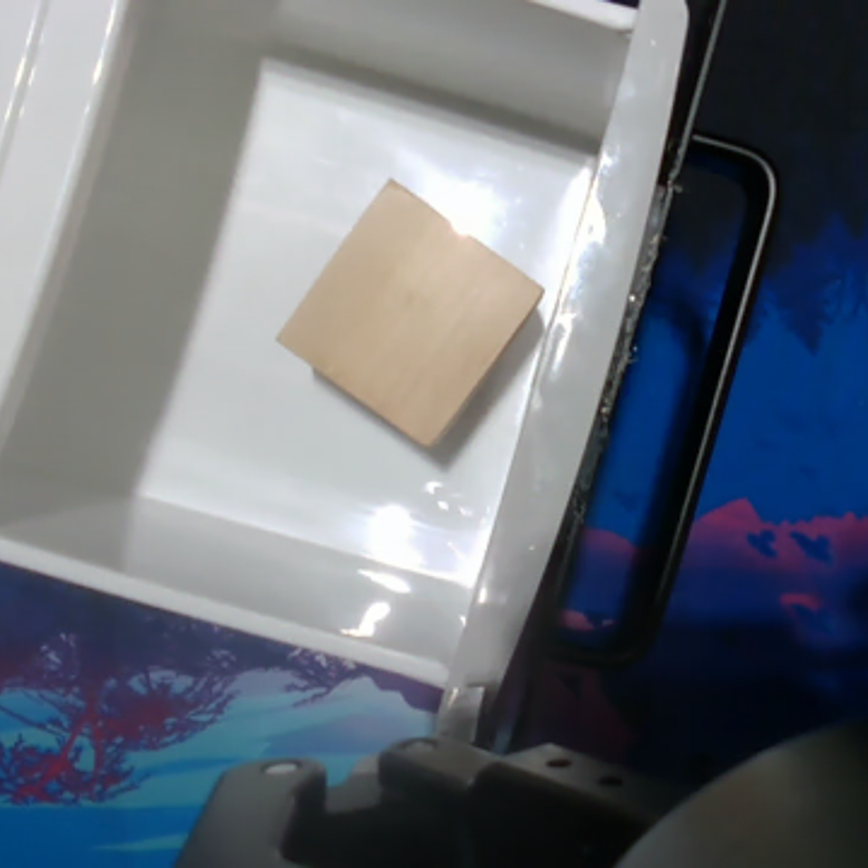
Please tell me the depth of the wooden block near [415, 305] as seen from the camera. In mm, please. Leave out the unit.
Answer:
272
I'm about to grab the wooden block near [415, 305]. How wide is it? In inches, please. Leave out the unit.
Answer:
1.9
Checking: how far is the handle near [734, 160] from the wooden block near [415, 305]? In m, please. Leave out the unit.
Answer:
0.085
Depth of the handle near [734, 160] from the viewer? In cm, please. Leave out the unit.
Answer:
26.2
